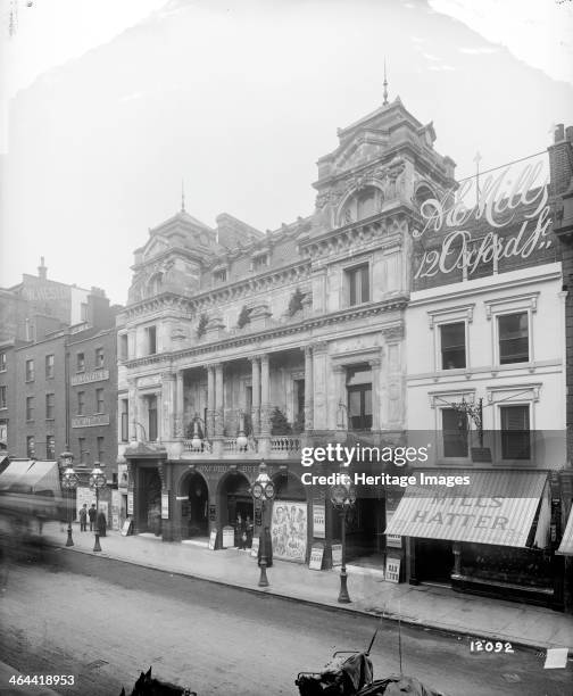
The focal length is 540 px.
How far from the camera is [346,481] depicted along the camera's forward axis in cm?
1616

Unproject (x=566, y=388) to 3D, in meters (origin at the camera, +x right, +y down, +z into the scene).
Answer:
(7.40, 1.07, 14.32)

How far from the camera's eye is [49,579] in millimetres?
18375

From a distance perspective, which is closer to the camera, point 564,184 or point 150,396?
point 564,184

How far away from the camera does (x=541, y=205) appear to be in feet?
41.9

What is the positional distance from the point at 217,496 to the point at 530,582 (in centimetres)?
1389

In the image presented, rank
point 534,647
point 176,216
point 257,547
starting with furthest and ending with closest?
point 176,216, point 257,547, point 534,647

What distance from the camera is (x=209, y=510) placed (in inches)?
1001

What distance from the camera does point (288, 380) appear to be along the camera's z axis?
24.0m

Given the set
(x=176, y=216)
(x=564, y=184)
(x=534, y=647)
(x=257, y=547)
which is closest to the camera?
(x=534, y=647)

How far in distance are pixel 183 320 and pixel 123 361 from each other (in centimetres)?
434

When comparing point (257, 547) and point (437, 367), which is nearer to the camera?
point (437, 367)

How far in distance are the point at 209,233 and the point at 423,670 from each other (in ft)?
75.7

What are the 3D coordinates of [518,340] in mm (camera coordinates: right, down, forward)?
(6350, -202, 14805)

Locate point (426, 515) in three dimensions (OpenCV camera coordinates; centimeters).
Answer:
(394, 470, 1520)

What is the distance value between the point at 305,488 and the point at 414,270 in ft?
32.2

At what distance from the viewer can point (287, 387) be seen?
79.0ft

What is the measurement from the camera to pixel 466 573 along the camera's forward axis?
657 inches

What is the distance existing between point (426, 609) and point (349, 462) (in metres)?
4.51

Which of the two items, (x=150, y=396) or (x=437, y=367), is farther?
(x=150, y=396)

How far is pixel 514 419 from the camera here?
50.1 ft

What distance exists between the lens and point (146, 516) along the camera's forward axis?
94.7 ft

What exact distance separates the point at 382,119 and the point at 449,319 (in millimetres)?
7390
